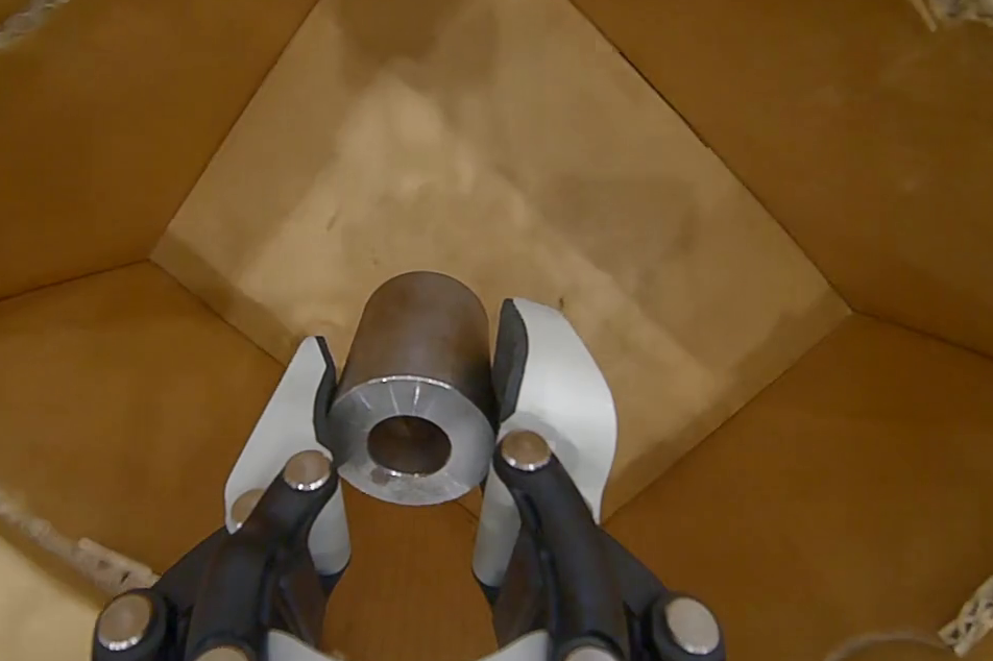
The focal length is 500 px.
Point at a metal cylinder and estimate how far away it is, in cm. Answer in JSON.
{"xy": [415, 405], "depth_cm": 10.1}
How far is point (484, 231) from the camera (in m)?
0.25
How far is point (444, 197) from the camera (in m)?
0.25
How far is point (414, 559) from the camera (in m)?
0.24
